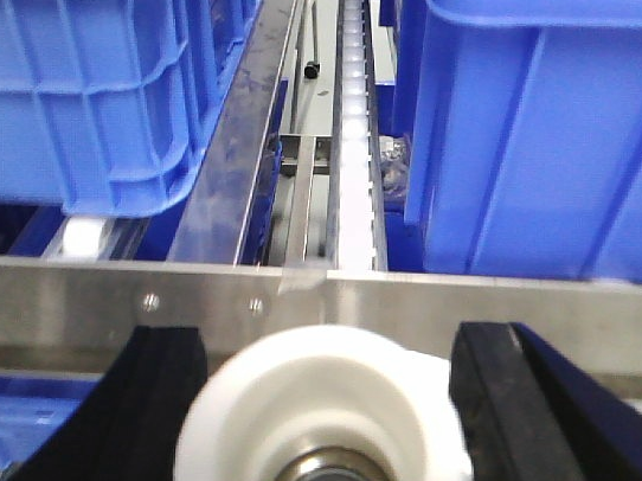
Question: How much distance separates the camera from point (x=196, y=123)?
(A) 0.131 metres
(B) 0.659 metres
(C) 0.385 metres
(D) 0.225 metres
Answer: C

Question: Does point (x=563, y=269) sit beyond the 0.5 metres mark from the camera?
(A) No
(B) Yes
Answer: A

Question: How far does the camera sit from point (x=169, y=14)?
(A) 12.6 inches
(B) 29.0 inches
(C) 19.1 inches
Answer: A

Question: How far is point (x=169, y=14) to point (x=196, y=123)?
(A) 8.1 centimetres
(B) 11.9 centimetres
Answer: A

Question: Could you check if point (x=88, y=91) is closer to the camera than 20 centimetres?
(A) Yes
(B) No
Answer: B

